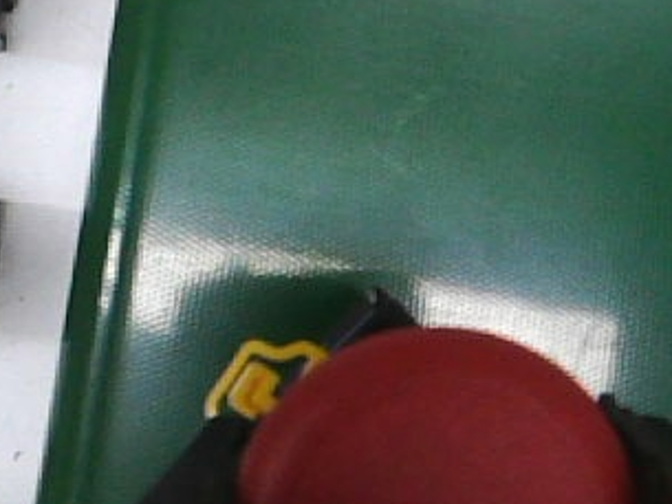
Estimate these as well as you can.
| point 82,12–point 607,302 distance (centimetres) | 14 |
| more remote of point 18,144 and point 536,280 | point 18,144 |
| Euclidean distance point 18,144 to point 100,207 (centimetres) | 8 |
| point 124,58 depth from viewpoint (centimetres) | 18 |
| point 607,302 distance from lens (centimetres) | 18 |
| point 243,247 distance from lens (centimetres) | 18 |
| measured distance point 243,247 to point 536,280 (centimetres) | 5 |
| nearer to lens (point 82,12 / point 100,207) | point 100,207 |
